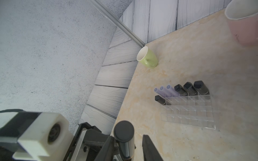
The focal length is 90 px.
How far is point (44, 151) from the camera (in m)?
0.084
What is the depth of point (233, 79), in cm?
23.9
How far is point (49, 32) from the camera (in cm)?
44.8
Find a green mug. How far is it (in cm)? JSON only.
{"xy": [148, 58], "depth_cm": 44.8}
